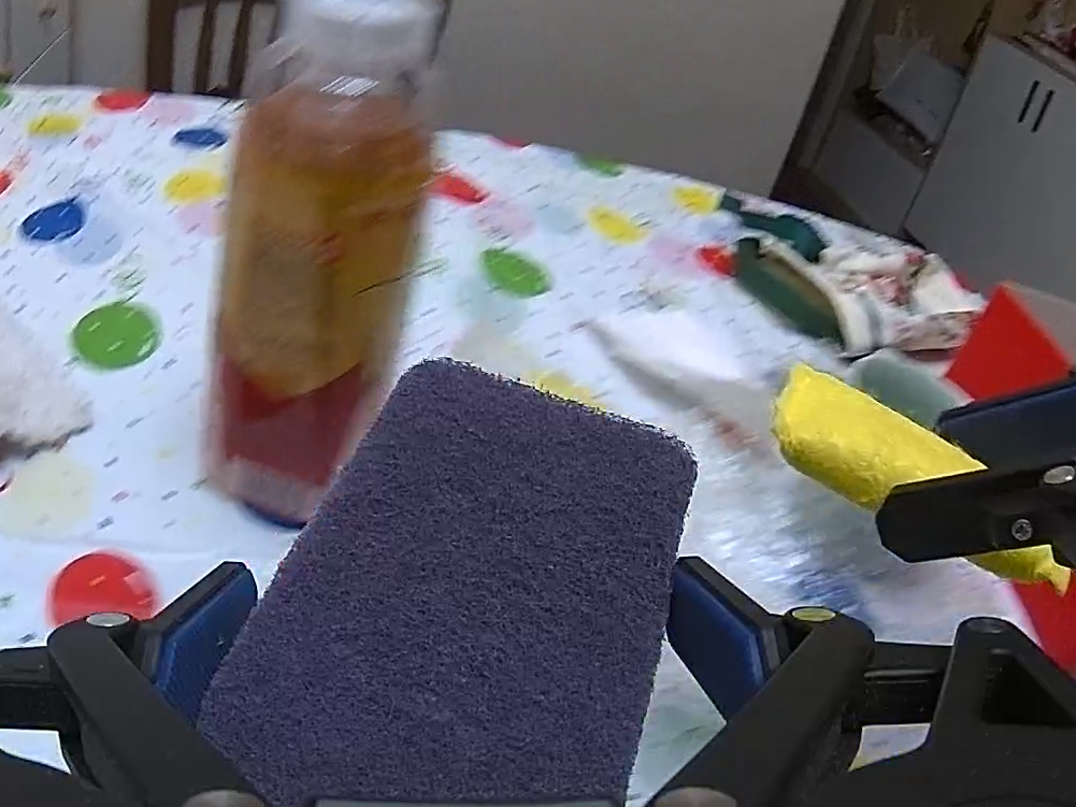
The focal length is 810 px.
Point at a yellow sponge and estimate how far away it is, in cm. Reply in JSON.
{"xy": [835, 434], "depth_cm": 16.4}
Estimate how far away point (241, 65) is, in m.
1.104
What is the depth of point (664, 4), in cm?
115.1
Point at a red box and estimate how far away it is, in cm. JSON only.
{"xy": [1027, 337], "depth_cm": 35.0}
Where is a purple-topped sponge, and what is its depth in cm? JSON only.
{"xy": [459, 633], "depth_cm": 11.8}
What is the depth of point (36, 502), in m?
0.260
